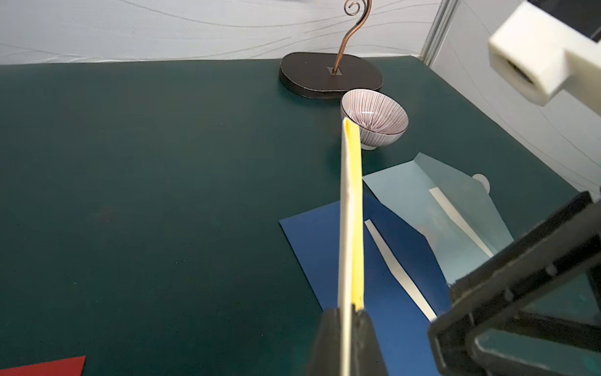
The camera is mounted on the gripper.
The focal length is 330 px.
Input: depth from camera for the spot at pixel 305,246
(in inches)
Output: 15.1
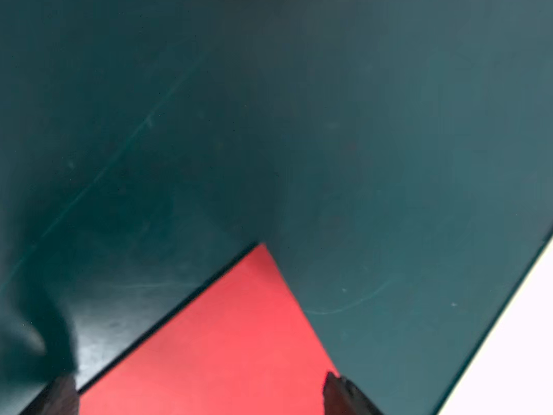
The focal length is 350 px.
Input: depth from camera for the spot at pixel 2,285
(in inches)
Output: 3.0
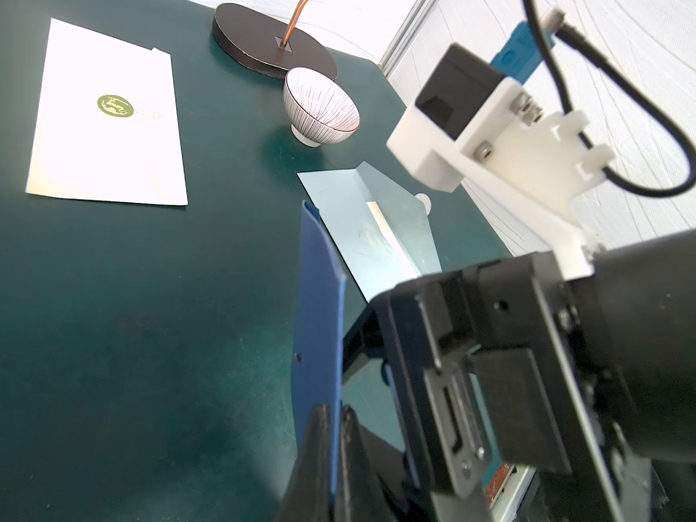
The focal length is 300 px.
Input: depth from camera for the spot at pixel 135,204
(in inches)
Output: 9.9
